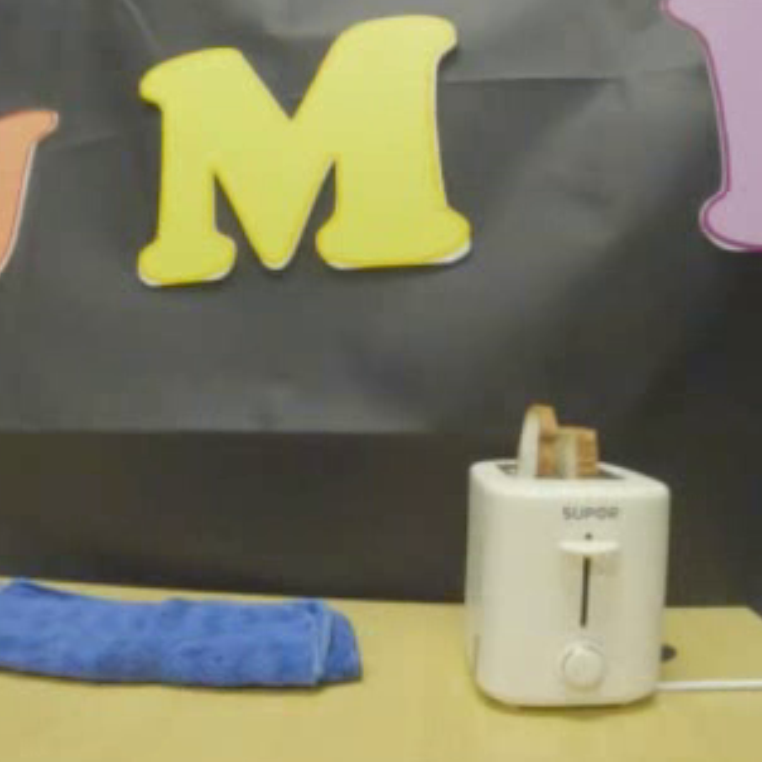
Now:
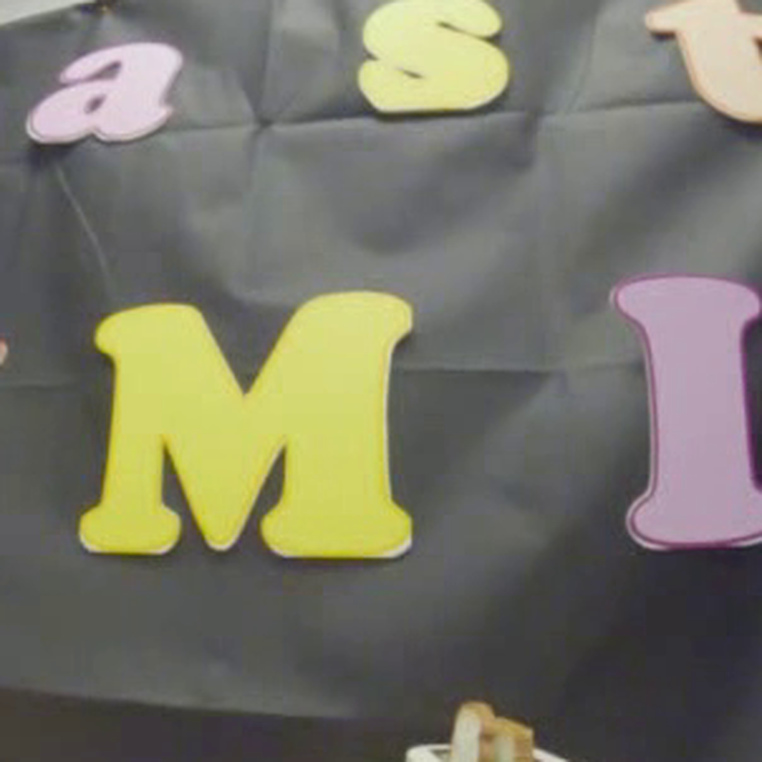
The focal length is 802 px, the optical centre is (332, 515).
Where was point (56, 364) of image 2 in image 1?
[106, 120]
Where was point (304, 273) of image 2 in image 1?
[342, 7]
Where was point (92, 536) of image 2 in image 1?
[150, 270]
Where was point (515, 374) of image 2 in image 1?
[570, 81]
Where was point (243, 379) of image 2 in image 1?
[287, 105]
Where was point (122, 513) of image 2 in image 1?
[177, 244]
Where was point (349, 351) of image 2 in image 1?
[393, 68]
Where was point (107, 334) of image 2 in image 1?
[151, 83]
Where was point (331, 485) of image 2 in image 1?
[383, 194]
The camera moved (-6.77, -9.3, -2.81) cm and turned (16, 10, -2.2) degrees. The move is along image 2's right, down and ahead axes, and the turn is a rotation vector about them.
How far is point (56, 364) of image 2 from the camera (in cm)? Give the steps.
Same point in image 1: (106, 120)
Lens distortion: too large to triangulate
Depth ≈ 87.4 cm
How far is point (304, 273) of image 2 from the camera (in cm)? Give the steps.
Same point in image 1: (342, 7)
Lens distortion: too large to triangulate
Depth ≈ 84.0 cm
